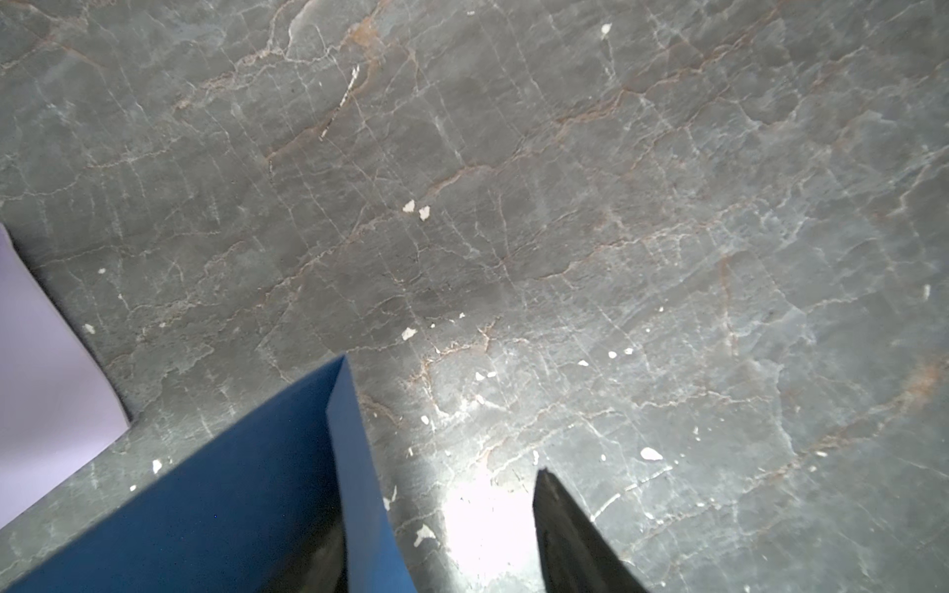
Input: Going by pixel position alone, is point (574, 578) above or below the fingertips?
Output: Below
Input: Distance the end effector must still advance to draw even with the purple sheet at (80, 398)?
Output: 56 millimeters
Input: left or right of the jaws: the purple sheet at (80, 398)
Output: Left
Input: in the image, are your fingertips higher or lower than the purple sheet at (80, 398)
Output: Lower
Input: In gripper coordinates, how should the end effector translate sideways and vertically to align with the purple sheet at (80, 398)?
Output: Left by 178 millimeters, then down by 22 millimeters
